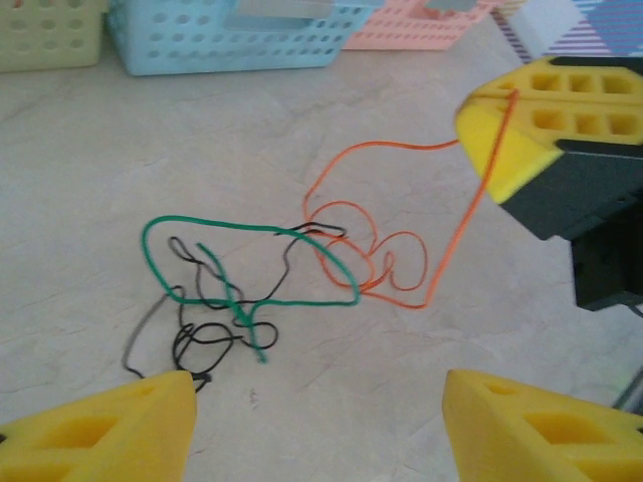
Question: Drag the blue basket at (162,35) horizontally toward the nearest side edge of the frame. Which of its sides is at the front, left or right?
Answer: left

Question: If someone blew on the blue basket at (162,35) from the side facing away from the middle of the photo, which way would it drift in the image, left or right?
Answer: right

